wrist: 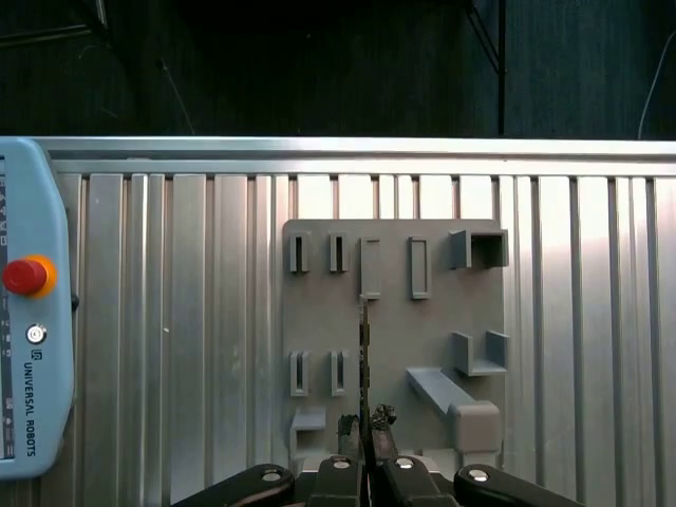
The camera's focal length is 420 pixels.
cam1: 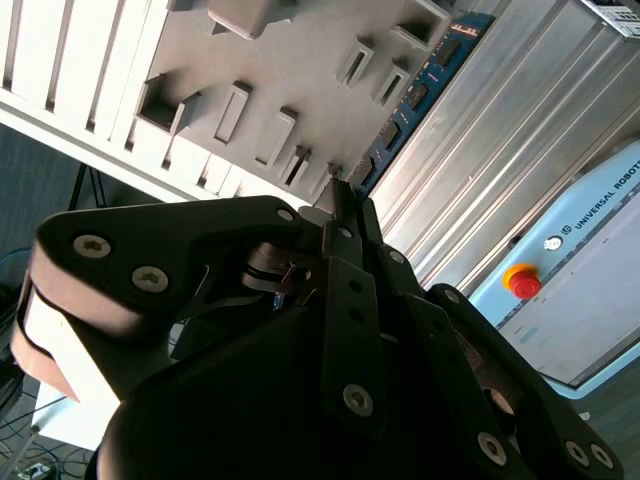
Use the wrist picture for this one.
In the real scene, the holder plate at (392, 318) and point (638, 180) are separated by 28.7 centimeters, point to point.
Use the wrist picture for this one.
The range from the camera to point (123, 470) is 38.8 centimeters.
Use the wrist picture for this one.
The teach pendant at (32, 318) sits 35.5 centimeters from the camera.
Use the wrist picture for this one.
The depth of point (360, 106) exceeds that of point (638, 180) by 84.9 centimeters.
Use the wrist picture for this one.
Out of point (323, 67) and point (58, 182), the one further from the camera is point (323, 67).
